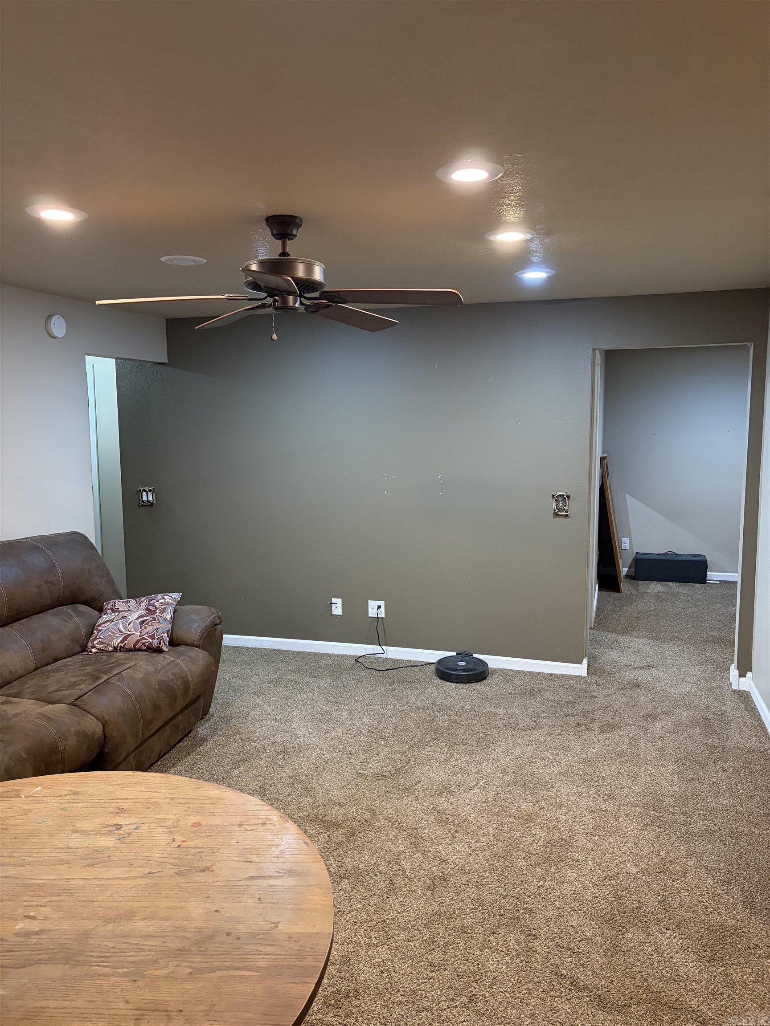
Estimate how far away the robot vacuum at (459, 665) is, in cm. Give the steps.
Edge pixels: (435, 667), (488, 667)
True size ≈ 33.7 cm
Size in the image = 488 - 435 = 53 px
Focal length ≈ 770 px
Depth = focal length × true size / size in the image = 770 × 33.7 / 53 = 489.6 cm
